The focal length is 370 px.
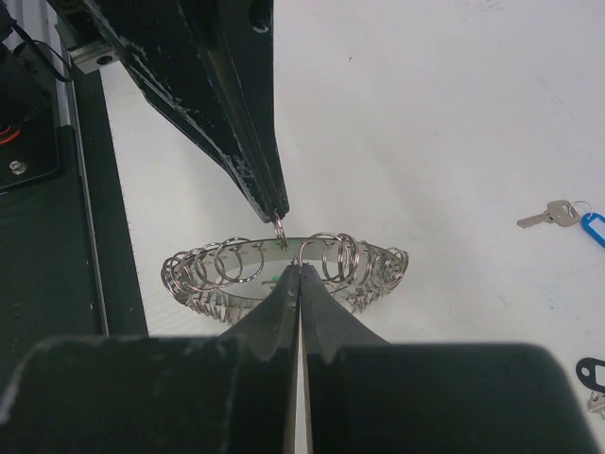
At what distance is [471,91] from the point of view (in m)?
0.39

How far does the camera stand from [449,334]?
27.7cm

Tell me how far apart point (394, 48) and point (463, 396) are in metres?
0.46

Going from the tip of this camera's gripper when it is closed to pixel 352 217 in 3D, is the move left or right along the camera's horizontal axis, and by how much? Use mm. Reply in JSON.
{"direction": "right", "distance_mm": 44}

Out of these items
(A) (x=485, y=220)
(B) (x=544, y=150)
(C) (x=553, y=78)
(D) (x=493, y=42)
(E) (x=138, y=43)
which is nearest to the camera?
(E) (x=138, y=43)

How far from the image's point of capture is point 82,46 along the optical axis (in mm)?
133

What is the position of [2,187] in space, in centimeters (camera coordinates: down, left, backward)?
(-4.1, 28.1, -34.1)

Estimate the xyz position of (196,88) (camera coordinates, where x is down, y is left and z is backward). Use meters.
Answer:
(-0.043, 0.032, -0.110)

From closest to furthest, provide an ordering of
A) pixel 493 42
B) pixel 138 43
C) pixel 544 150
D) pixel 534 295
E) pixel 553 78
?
pixel 138 43
pixel 534 295
pixel 544 150
pixel 553 78
pixel 493 42

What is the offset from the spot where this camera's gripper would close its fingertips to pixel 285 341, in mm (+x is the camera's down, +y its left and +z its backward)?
(6, 3, 72)

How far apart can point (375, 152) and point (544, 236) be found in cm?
16.3

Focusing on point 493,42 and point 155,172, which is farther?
point 493,42

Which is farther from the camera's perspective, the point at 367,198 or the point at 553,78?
the point at 553,78

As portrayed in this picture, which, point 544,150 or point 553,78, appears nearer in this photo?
point 544,150

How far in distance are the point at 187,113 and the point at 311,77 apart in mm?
320

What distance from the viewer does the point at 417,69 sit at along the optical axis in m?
0.40

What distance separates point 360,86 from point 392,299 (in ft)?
0.76

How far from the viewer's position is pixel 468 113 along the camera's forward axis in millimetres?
373

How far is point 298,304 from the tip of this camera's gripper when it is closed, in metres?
0.04

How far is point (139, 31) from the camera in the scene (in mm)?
94

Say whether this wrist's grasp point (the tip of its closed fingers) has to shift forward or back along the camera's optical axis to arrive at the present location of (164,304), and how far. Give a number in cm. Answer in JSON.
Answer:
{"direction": "forward", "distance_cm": 14.6}

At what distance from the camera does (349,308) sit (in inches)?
11.27

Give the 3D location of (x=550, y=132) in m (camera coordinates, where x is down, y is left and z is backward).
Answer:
(-0.097, -0.243, -0.358)

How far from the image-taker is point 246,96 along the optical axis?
4.65 inches

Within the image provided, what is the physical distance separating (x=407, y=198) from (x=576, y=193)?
15.1cm

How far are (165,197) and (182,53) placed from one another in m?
0.26

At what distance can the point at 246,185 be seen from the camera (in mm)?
142
